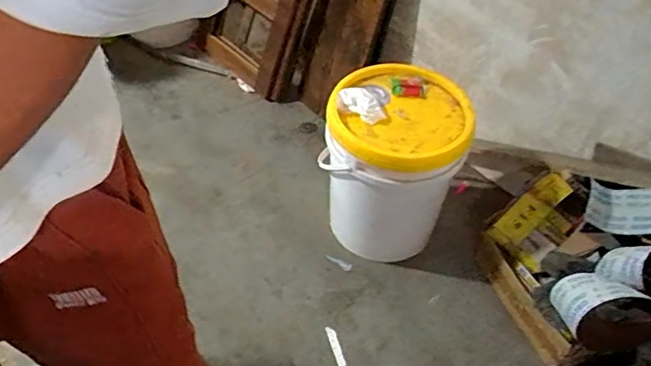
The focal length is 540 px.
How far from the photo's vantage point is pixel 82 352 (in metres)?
0.529

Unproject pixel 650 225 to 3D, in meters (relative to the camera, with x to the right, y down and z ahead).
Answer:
(0.664, 0.087, 1.095)

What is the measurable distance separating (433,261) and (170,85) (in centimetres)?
98.5

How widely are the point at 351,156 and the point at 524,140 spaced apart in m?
0.729

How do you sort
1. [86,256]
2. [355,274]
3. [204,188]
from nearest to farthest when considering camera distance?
1. [86,256]
2. [355,274]
3. [204,188]

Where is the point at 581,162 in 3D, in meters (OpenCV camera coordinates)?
(0.648, -0.053, 1.358)

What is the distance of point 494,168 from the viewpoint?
1.499 metres

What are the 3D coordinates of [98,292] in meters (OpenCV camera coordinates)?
(-0.196, 0.095, 0.463)

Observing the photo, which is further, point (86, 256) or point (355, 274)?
point (355, 274)

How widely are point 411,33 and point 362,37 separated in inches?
5.28

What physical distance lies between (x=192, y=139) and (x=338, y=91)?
25.06 inches

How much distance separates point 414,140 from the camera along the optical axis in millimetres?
1079

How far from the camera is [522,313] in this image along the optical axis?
3.970 feet

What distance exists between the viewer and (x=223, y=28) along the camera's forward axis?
1808 millimetres

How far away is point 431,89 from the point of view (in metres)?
1.221

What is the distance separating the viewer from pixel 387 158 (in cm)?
109.2

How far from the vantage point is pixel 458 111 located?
1.161 metres

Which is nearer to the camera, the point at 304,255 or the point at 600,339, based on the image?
the point at 600,339

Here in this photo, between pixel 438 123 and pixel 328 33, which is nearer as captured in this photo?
pixel 438 123

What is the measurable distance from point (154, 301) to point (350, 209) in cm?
74.5

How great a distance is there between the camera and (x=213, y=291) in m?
1.342

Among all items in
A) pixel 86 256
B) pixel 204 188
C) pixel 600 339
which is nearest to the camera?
pixel 86 256

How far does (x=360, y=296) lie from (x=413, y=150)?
424mm
